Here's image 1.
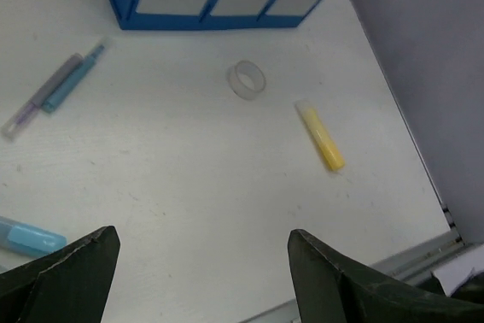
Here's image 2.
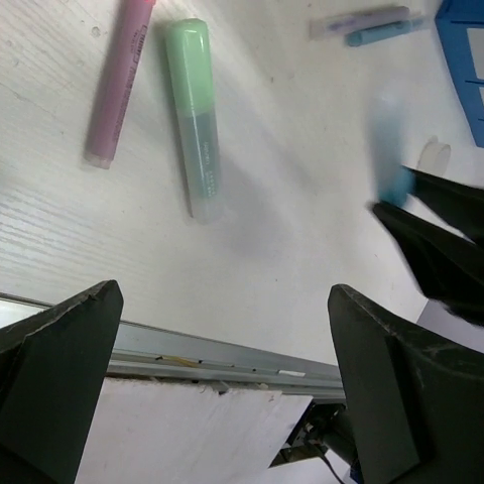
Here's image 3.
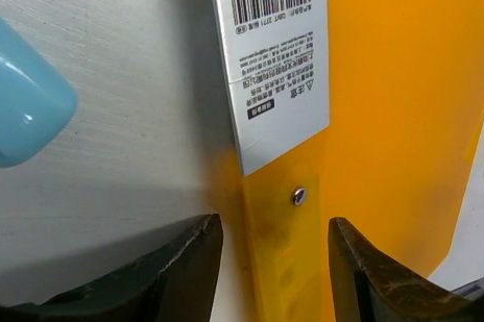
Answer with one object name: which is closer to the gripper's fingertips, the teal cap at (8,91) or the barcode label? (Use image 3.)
barcode label

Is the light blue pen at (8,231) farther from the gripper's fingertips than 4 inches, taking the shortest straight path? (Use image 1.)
Yes

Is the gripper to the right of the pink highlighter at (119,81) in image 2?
Yes

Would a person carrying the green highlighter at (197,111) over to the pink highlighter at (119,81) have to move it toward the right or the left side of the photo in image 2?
left

